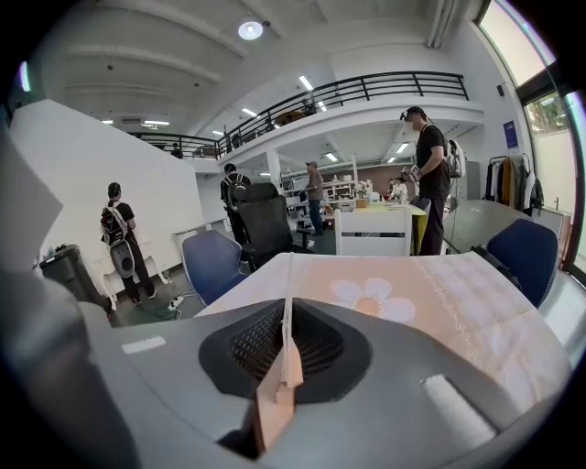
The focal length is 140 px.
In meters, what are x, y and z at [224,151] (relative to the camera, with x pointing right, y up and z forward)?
(-2.537, 2.993, 4.419)

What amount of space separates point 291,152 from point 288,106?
155.6cm

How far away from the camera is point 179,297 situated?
1.42 meters

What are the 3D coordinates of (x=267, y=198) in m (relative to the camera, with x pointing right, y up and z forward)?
(-0.263, 0.352, 1.417)

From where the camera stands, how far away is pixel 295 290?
315 millimetres

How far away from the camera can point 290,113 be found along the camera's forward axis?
313.0 centimetres

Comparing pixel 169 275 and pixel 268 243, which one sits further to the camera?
pixel 169 275

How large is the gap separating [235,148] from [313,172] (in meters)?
3.22

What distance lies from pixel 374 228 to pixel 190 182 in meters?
3.39

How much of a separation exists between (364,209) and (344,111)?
2474 mm

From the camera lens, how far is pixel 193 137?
343.8 cm

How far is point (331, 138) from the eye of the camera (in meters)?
3.26

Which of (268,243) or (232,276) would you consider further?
(268,243)

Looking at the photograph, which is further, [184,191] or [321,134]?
[321,134]

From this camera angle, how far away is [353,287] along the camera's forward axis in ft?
0.95

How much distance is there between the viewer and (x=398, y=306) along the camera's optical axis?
20.3 centimetres

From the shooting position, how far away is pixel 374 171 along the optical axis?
564.0 cm

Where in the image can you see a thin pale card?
[287,334]
